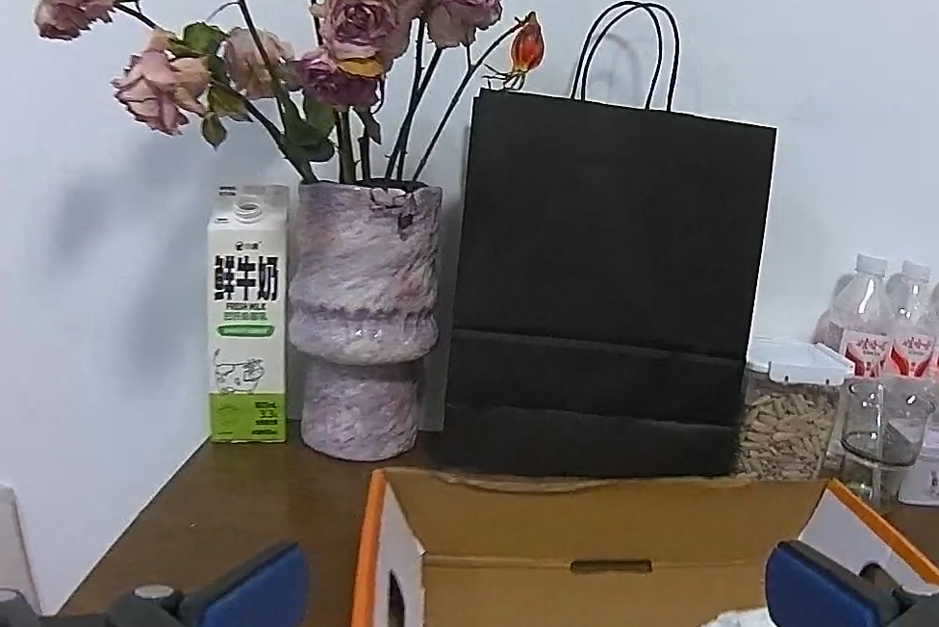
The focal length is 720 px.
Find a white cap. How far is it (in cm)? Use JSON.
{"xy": [871, 265], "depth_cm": 67.5}
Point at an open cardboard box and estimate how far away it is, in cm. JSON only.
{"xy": [603, 516], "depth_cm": 49.0}
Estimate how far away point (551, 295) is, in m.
0.599
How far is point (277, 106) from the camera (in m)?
0.590
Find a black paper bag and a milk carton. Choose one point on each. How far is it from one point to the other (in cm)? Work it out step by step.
Black paper bag: at (603, 304), depth: about 60.2 cm
Milk carton: at (247, 328), depth: about 60.7 cm
Difference in the image plane: about 31.6 cm
Depth difference = 60.7 - 60.2 = 0.5 cm
Straight-line distance = sqrt(difference in the image plane^2 + depth difference^2) = sqrt(31.6^2 + 0.5^2) = 31.6 cm
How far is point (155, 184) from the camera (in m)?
0.661
